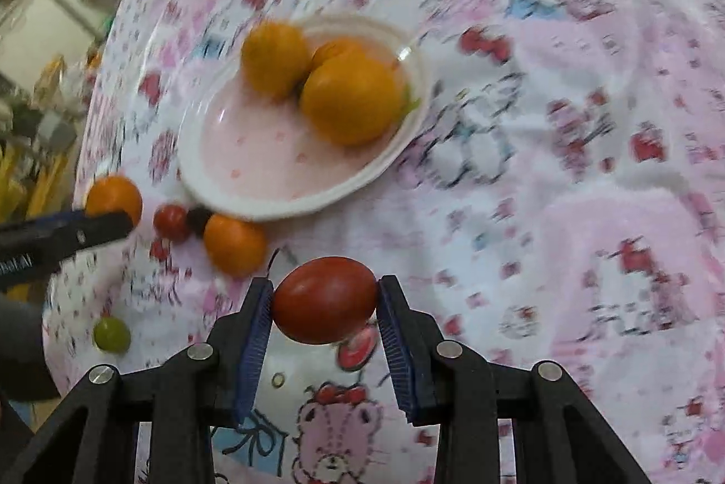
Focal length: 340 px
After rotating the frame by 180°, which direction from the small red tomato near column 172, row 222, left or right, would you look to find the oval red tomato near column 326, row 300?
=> Left
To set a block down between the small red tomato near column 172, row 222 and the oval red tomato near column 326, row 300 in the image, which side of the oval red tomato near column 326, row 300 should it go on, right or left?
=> Left
